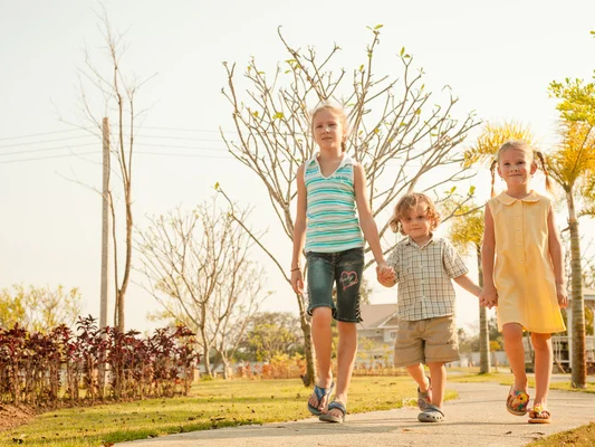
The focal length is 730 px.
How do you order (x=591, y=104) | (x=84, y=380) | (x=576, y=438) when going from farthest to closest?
(x=591, y=104) > (x=84, y=380) > (x=576, y=438)

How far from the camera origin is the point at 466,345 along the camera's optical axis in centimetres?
5807

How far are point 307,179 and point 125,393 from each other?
17.8 feet

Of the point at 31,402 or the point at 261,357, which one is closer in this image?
the point at 31,402

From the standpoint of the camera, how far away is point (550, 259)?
475cm

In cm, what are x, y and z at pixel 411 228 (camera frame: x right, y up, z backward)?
(79, -3, -508)

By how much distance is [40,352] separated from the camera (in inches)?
328

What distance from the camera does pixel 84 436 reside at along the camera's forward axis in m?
4.59

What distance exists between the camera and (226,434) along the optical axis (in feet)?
13.5

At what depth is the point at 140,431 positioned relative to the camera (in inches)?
181

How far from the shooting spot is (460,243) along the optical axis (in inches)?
825

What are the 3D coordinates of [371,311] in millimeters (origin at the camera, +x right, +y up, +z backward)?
(5176, -6158, -51402)

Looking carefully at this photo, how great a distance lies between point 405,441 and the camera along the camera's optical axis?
3703 millimetres

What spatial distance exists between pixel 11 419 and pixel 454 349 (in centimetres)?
430

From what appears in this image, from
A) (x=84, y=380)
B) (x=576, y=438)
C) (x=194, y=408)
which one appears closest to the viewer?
(x=576, y=438)

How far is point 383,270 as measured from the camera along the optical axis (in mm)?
4670

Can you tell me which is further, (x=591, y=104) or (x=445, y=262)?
(x=591, y=104)

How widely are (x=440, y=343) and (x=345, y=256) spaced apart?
2.77 feet

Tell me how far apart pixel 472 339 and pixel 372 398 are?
51.6 meters

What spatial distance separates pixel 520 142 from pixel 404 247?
3.46 feet

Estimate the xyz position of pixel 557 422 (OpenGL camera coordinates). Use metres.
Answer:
(1.62, -1.24, -4.58)

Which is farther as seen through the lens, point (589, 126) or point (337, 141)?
point (589, 126)

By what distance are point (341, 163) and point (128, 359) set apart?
18.4ft
